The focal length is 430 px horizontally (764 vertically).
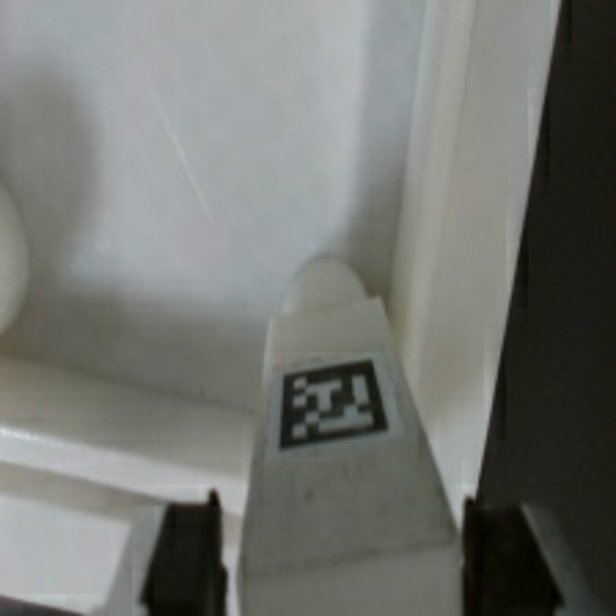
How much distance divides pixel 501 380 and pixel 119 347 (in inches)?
5.18

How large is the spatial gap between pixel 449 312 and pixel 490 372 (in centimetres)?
1.6

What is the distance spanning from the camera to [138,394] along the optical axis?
0.145 m

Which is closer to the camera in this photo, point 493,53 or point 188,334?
point 493,53

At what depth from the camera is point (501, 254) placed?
0.119 m

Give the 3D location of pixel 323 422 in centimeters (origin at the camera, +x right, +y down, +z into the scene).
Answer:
(0.2, 1.2, 8.0)

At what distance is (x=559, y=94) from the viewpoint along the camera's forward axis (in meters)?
0.138

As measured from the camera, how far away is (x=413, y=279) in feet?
0.393

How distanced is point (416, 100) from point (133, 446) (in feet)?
0.338

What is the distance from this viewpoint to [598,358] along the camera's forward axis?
6.02 inches

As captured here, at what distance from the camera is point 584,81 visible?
0.138m

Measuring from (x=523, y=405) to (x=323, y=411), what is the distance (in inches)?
4.08

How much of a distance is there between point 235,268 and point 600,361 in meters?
0.128

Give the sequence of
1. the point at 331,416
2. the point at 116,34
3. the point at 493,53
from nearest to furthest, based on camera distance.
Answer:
the point at 331,416, the point at 493,53, the point at 116,34

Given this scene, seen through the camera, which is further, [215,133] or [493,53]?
[215,133]

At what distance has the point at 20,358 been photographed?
0.475 feet

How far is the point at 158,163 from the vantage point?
13.8 centimetres

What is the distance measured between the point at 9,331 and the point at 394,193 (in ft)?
0.422

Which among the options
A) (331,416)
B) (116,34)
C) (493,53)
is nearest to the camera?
(331,416)

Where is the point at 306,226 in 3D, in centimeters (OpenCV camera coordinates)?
(-0.2, -1.4, 14.2)

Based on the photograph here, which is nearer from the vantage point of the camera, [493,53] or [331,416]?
[331,416]

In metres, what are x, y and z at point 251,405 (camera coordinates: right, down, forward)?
(-0.021, 0.020, 0.150)

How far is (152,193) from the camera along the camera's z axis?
0.139 m
